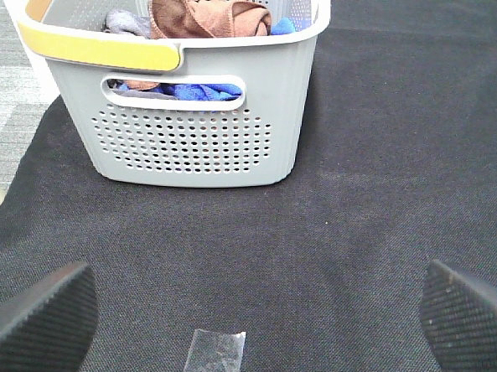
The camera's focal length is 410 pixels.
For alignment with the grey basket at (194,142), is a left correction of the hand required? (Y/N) Y
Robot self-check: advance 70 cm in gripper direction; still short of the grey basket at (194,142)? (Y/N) N
